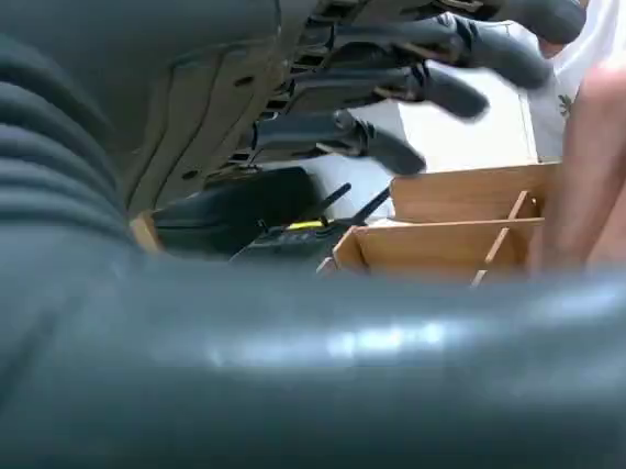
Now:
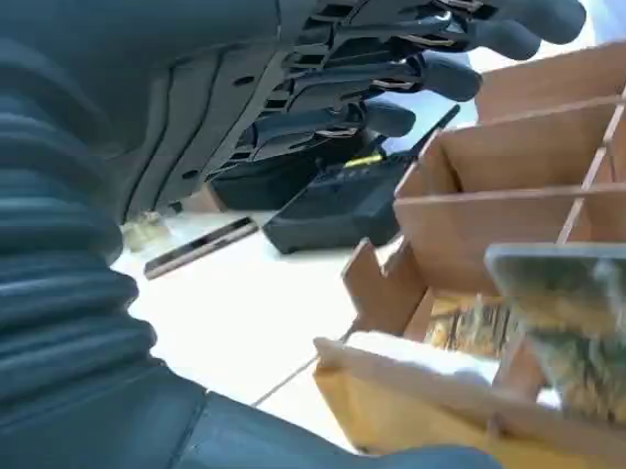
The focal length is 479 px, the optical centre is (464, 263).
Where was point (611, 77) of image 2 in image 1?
[505, 195]
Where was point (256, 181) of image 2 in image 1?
[199, 232]
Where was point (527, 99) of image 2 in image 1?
[436, 204]
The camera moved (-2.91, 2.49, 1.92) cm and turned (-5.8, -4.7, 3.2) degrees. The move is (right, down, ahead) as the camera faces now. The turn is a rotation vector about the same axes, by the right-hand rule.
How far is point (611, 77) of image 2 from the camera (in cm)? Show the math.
Match in image 1: (505, 195)
Lens distortion: small
Corrected for the turn = (505, 195) rotated by (5.8, 4.7, -3.2) degrees = (541, 140)
Parallax in x = 541 - 611 = -70 px
Pixels from centre = 541 - 464 = 77 px
Depth = (focal length * move right - pixels from centre * move ahead) / parallax = (479 * (-2.91) - 77 * 1.92) / (-70) = (-1393.89 - 147.84) / (-70) = -1541.73 / (-70) = 22.0 cm
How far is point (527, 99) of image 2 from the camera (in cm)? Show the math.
Match in image 1: (436, 204)
Lens distortion: small
Corrected for the turn = (436, 204) rotated by (5.8, 4.7, -3.2) degrees = (471, 155)
Parallax in x = 471 - 527 = -56 px
Pixels from centre = 471 - 464 = 7 px
Depth = (focal length * move right - pixels from centre * move ahead) / parallax = (479 * (-2.91) - 7 * 1.92) / (-56) = (-1393.89 - 13.44) / (-56) = -1407.33 / (-56) = 25.1 cm
